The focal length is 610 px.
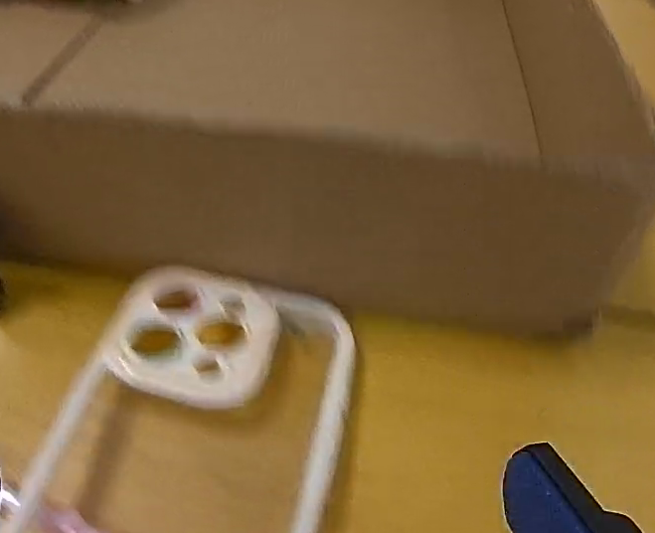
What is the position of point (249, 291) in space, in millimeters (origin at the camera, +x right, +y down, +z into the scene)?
(-25, 8, 195)

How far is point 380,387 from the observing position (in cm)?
19.4

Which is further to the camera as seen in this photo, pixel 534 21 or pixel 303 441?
pixel 534 21

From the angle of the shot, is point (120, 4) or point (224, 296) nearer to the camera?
point (224, 296)

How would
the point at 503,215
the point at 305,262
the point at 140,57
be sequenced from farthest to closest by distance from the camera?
the point at 140,57
the point at 305,262
the point at 503,215

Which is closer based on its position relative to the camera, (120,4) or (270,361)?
(270,361)

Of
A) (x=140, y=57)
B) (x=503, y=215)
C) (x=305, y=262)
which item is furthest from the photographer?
(x=140, y=57)

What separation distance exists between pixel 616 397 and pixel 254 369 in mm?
128

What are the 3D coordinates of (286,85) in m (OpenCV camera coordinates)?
(-0.019, -0.091, 0.297)

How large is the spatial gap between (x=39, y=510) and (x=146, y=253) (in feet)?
0.294

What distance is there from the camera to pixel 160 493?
163mm

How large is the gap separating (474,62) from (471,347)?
7.69 inches

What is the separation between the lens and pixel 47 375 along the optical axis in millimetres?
185

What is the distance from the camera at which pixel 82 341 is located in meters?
0.195

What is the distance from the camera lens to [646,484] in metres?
0.175

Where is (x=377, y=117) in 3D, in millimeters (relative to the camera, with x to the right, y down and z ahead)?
(24, -70, 284)

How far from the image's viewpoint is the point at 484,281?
0.185 meters

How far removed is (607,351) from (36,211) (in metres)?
0.208

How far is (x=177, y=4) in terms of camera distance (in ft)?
1.176

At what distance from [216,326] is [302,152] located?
2.59 inches

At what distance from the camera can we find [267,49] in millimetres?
321

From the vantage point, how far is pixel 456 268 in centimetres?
18.2

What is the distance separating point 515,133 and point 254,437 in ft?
0.646
